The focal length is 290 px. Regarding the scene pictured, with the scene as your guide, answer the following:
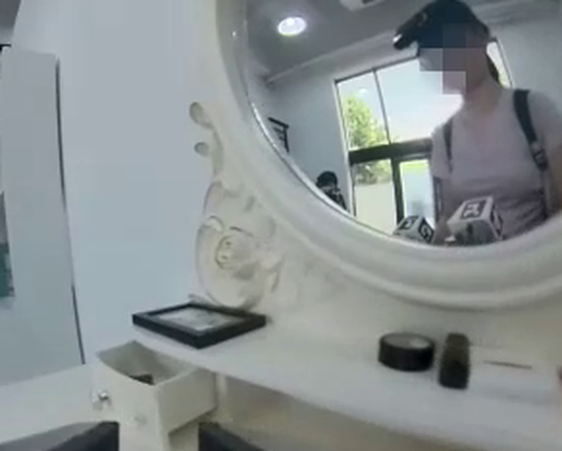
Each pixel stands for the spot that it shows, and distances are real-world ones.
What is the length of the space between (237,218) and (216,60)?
225 mm

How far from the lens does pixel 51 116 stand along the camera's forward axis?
947mm

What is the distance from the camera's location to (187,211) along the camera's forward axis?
52.2 cm

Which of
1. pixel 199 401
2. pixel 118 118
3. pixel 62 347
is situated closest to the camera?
pixel 199 401

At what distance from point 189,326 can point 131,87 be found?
609mm

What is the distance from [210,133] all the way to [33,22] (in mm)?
2213

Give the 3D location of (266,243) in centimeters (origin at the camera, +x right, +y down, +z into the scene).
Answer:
(-1.7, 2.3, 37.3)

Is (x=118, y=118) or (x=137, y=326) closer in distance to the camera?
(x=137, y=326)

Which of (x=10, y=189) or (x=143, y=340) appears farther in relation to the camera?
(x=10, y=189)

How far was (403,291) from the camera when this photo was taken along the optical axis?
0.922ft

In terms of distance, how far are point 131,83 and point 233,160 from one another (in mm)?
454

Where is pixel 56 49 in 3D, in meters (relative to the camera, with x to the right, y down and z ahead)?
(-0.941, -0.899, 1.012)

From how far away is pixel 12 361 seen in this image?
687 millimetres

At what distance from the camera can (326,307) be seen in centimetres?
33.6

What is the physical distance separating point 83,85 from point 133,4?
15.15 inches

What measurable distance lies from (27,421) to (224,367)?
26.2 cm

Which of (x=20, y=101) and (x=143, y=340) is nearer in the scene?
(x=143, y=340)

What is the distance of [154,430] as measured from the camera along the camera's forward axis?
20.6 cm

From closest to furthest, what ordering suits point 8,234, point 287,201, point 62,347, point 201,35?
point 287,201 → point 201,35 → point 8,234 → point 62,347

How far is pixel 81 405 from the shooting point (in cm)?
26.5

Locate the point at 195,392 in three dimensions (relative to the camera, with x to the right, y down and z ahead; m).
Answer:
(-0.078, 0.172, 0.261)

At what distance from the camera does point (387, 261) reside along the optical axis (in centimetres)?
28.7

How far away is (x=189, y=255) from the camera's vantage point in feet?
1.71
